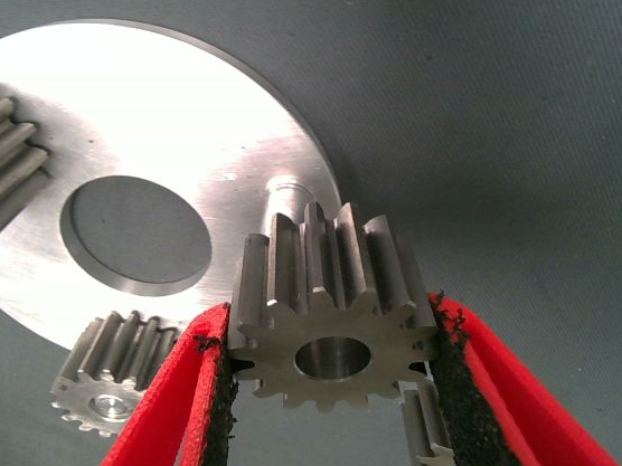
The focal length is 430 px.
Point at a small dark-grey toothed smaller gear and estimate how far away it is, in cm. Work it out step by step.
Location: (116, 355)
Edge pixels: (77, 421), (140, 318)
Size in pixels = sqrt((140 - 77)^2 + (421 - 318)^2) = 121 px
Actual size ≈ 4.2 cm
Depth = focal length * actual size / size in pixels = 430 * 4.2 / 121 = 14.9 cm
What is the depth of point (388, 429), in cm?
21.0
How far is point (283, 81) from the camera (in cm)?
12.1
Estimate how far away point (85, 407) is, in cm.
15.1
